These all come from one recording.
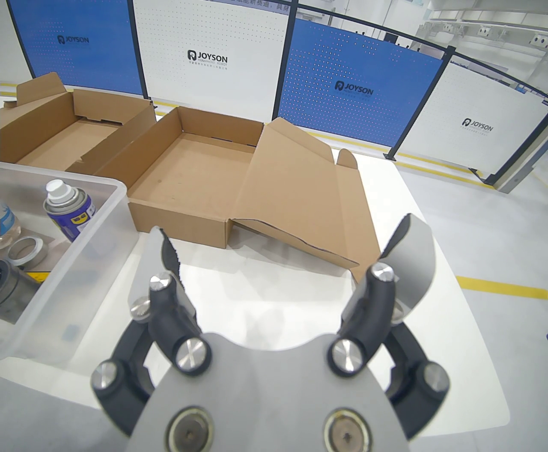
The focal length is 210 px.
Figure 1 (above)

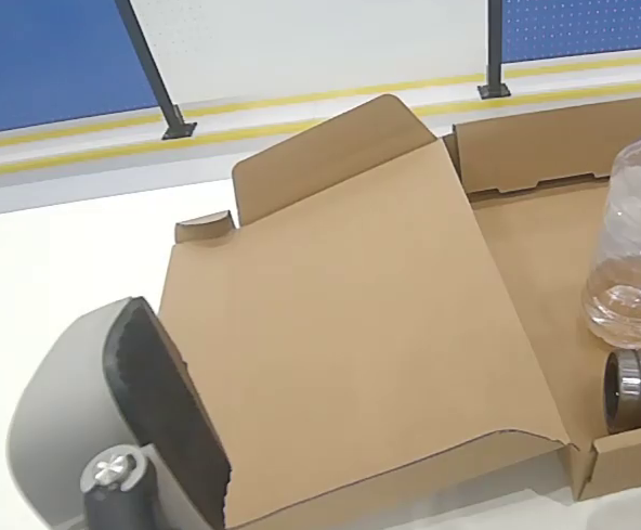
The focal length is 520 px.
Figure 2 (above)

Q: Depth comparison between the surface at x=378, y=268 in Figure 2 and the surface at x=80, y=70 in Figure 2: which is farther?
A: The surface at x=80, y=70 in Figure 2 is further away.
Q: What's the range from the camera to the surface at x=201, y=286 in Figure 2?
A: The depth is 46.3 centimetres.
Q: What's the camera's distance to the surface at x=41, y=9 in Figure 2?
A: Close to 224.3 centimetres.
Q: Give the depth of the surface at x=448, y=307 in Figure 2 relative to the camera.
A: The surface at x=448, y=307 in Figure 2 sits about 32.4 centimetres away.
